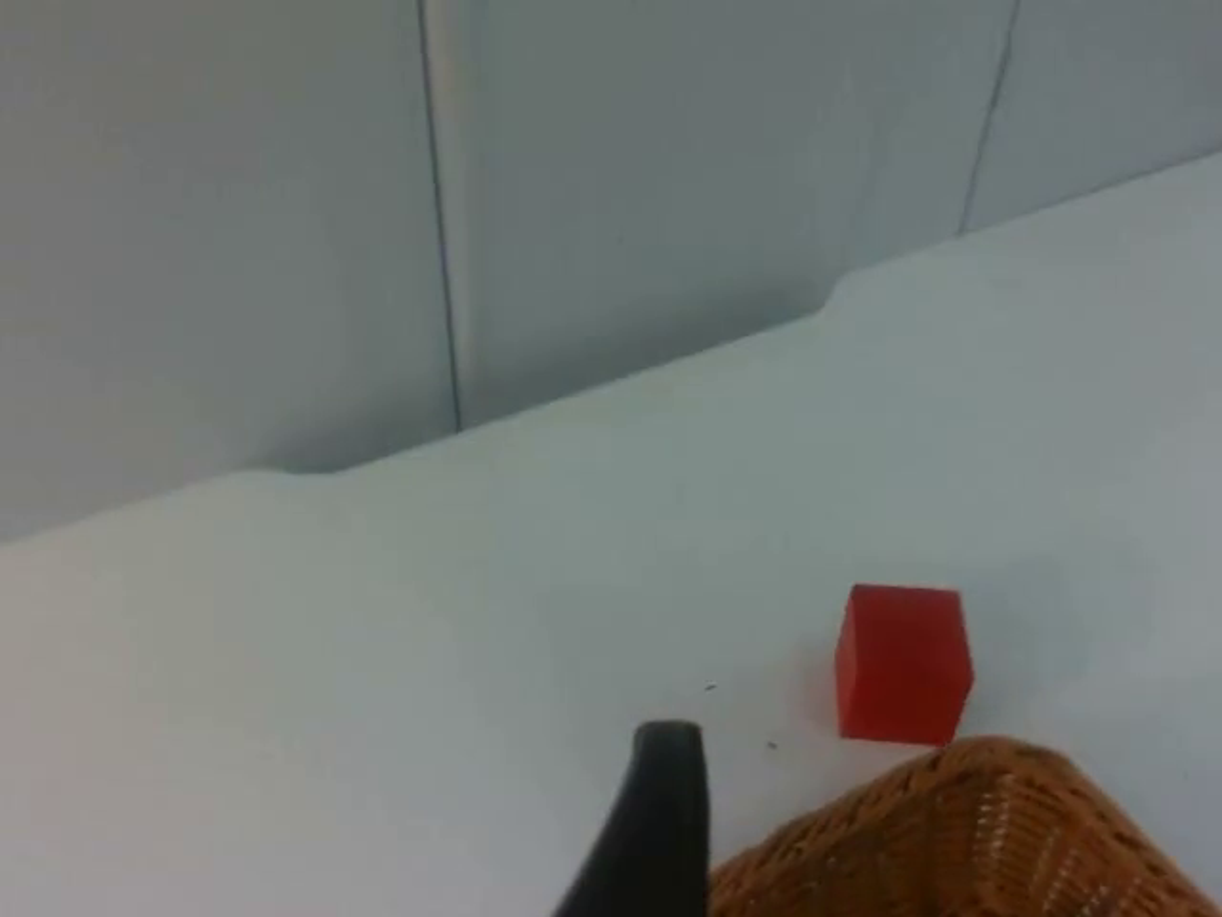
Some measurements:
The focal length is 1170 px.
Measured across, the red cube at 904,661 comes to six centimetres.
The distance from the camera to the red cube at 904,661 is fifty centimetres.
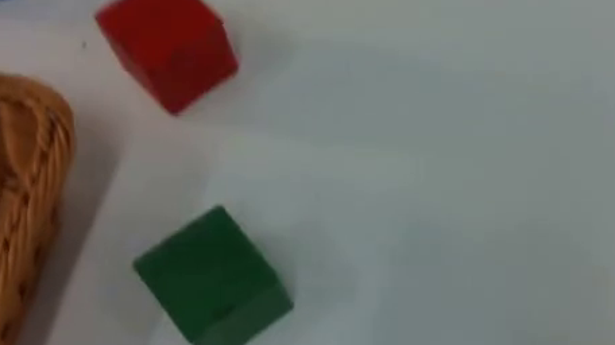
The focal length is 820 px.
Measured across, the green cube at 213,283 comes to five centimetres.
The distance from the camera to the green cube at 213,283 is thirty-seven centimetres.
